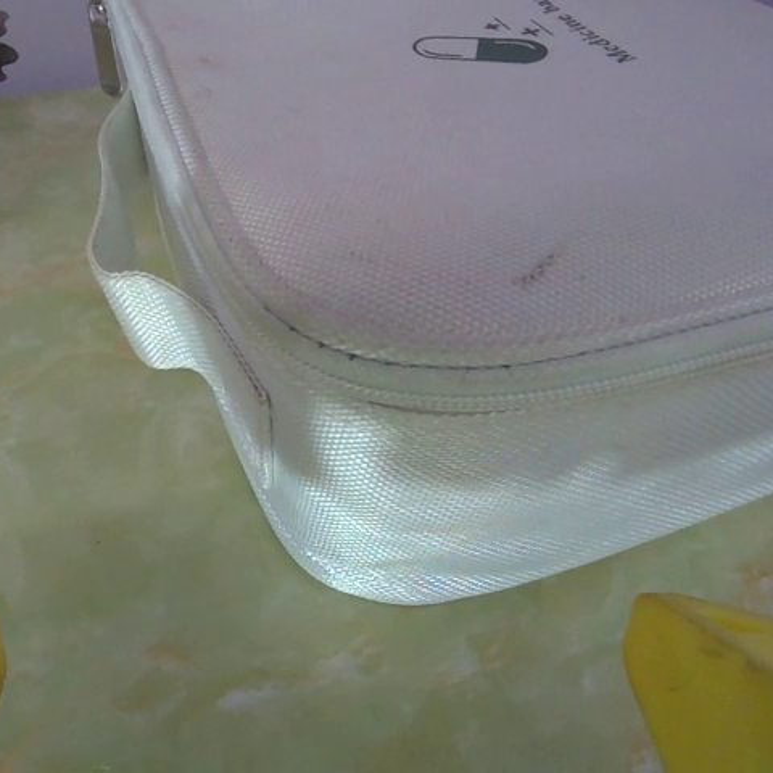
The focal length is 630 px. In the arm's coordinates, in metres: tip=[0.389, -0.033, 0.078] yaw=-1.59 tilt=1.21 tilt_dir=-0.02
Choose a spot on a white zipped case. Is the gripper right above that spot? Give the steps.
White zipped case: pixel (458, 242)
Spot straight below the gripper: (309, 756)
Error right in the image ≈ 0.028 m
Error up in the image ≈ 0.062 m
Image right, in the arm's axes = (cos(yaw), sin(yaw)) = (cos(-1.59), sin(-1.59)) = (-0.019, -1.000)
Image up, in the arm's axes = (-sin(yaw), cos(yaw)) = (1.000, -0.019)
Move = error right × image right + error up × image up = 0.028 × (-0.019, -1.000) + 0.062 × (1.000, -0.019) = (0.061, -0.029) m
New position = tip + move = (0.389, -0.033) + (0.061, -0.029) = (0.450, -0.062) m
Length of the move = √(0.061² + (-0.029)²) = 0.068 m
Lined up (within 0.02 m)? 0.068 ≥ 0.02, so no
